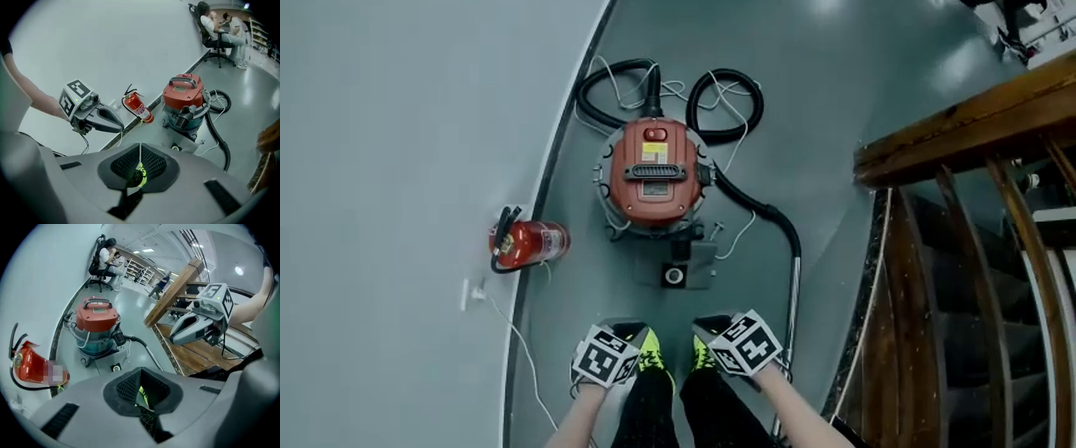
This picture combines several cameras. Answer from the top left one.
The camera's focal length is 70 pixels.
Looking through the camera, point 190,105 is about 25.4cm away.
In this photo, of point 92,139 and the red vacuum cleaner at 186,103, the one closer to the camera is the red vacuum cleaner at 186,103.
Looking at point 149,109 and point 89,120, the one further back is point 149,109.
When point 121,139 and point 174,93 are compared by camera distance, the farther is point 121,139.
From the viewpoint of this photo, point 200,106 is 26.0cm away.
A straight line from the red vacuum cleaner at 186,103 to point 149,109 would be 61.1cm long.
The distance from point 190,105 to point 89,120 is 37.0cm.
